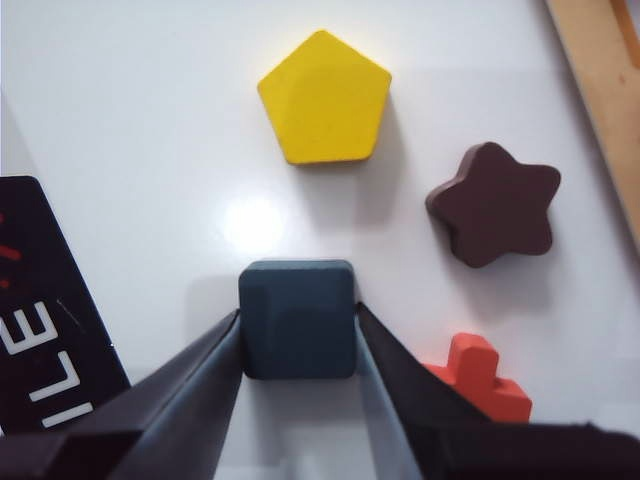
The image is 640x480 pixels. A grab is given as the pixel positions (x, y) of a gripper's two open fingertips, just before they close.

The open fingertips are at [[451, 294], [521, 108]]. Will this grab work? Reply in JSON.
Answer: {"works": true}

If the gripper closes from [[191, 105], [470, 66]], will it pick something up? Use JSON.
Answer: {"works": true}

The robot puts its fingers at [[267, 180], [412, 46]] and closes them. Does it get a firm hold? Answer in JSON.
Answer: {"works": true}

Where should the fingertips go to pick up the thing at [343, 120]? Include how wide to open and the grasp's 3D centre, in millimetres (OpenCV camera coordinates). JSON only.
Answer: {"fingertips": [[248, 162], [413, 35]], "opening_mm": 58, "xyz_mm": [0, -39, 129]}

